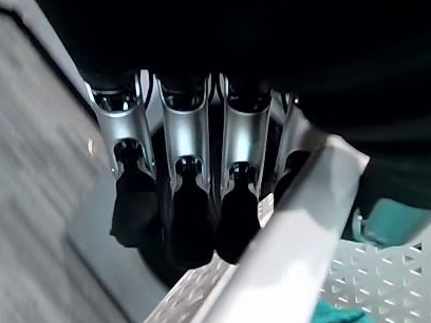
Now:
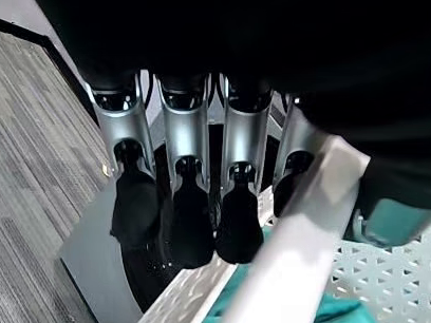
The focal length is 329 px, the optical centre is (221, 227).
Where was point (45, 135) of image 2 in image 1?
[30, 115]
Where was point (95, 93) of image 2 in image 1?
on the gripper
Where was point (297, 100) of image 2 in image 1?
on the gripper
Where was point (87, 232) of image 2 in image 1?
[92, 209]
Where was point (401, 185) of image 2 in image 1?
on the gripper
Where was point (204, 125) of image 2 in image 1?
on the gripper
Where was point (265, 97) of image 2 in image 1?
on the gripper
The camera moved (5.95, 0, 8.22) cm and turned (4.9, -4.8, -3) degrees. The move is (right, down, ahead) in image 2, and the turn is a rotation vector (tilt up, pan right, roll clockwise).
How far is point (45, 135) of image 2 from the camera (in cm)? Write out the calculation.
Match in image 1: (30, 115)
Lens distortion: small
With the camera's turn undone = (30, 115) rotated by (-4.9, 4.8, 3) degrees = (74, 141)
Disparity in x = 74 - 45 = 29 px
Pixels from centre = 74 - 221 = -147 px
Depth = (focal length × move right - pixels from centre × move ahead) / disparity = (329 × 5.95 - (-147) × 8.22) / 29 = (1957.55 - (-1208.34)) / 29 = 3165.89 / 29 = 109.2 cm
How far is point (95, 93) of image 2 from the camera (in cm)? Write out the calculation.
Match in image 1: it moves with the camera, so can't triangulate
Depth ≈ 10.2 cm
